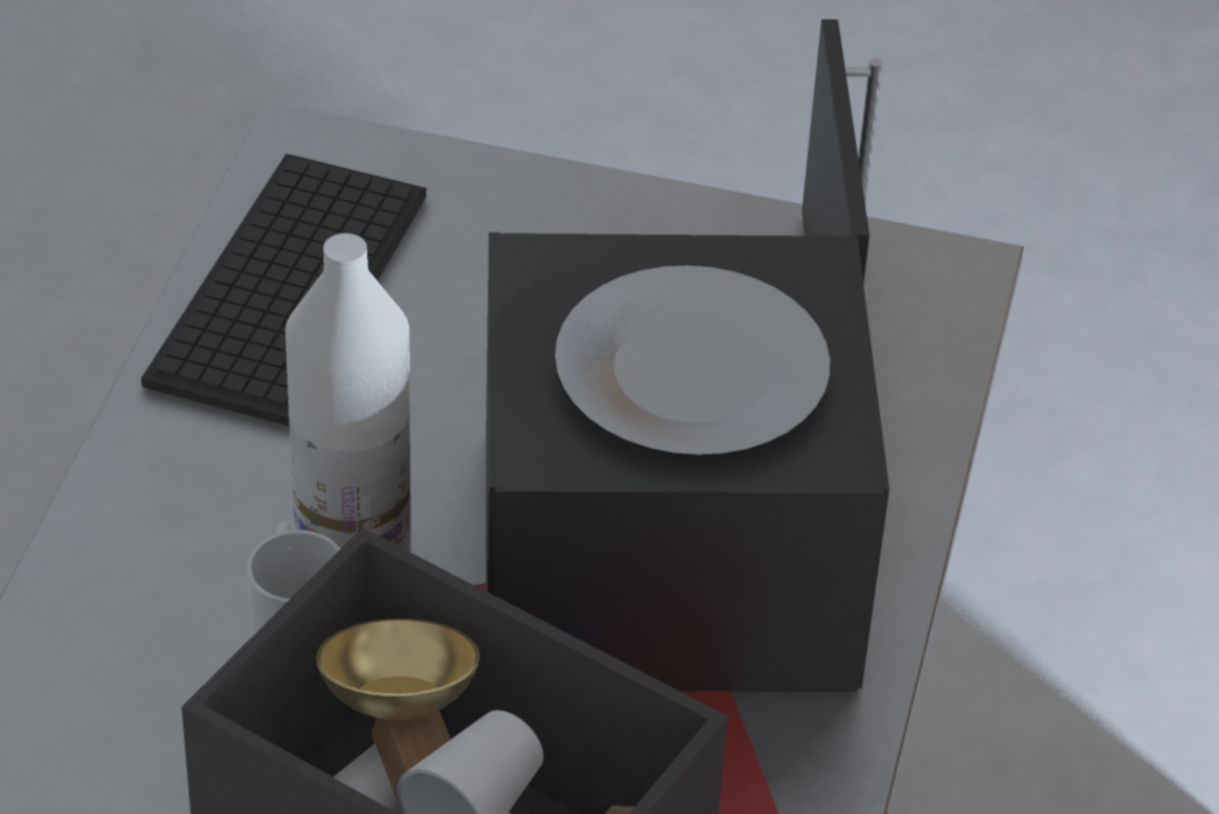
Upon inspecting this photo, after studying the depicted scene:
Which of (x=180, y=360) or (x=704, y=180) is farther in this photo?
(x=704, y=180)

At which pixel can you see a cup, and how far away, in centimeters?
(474, 770), 208.0 centimeters

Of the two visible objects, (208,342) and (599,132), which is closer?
(208,342)

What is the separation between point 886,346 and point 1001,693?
81.9cm

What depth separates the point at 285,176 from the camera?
2.75 metres

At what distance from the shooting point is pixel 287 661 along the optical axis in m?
2.20

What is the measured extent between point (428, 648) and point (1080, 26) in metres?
2.22

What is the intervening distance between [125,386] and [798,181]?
152.8cm

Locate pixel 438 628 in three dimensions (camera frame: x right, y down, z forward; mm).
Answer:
(-118, 153, 2214)

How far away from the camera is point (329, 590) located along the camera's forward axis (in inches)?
87.10

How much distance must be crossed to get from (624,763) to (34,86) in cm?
206.5

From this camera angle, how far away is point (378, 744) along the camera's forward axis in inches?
86.01

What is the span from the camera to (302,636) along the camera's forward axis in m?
2.21

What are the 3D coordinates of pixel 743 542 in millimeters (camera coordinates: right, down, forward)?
(94, 95, 2255)

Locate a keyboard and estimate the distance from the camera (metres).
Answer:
(271, 279), 2.653 metres

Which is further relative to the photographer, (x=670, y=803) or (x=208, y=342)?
(x=208, y=342)

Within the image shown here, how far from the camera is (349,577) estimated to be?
2.23 meters

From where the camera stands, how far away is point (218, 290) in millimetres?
2638

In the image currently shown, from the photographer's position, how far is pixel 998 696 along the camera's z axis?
3.36 m
